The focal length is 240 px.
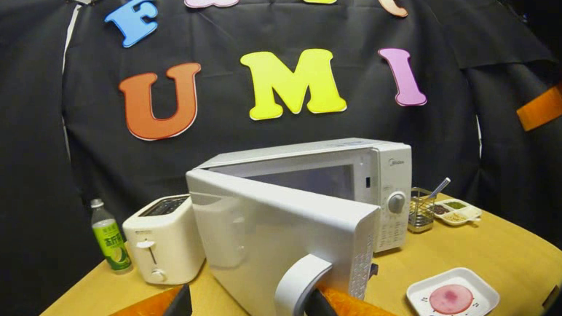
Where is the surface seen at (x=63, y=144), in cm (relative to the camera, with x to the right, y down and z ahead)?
(-74.5, -8.7, 54.6)

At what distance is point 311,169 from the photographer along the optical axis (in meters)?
0.40

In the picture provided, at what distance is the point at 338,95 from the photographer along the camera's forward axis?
2.662 feet

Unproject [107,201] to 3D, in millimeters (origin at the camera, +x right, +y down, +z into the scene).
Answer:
(-617, 159, 649)

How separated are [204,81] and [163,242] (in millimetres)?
618

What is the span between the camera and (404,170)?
380 mm

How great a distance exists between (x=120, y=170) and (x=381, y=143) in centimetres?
77.8

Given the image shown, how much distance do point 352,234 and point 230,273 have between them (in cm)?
23.6

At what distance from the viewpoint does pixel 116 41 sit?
25.20 inches

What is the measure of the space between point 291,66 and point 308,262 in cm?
79.3

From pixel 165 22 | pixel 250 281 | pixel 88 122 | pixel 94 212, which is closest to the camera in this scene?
pixel 250 281

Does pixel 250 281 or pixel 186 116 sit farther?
pixel 186 116

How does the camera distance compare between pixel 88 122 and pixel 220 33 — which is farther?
pixel 220 33

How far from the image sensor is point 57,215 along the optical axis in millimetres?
483

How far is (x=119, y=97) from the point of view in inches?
25.64

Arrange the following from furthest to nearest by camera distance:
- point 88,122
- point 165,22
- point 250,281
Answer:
point 165,22
point 88,122
point 250,281

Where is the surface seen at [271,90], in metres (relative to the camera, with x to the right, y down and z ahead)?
(-0.026, -0.267, 0.780)

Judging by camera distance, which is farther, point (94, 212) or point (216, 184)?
point (94, 212)

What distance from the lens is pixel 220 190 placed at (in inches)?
9.56

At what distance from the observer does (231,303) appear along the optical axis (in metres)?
0.30

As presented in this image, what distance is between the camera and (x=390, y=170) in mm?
379

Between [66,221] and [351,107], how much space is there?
1.12m

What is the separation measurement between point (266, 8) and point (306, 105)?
1.642ft
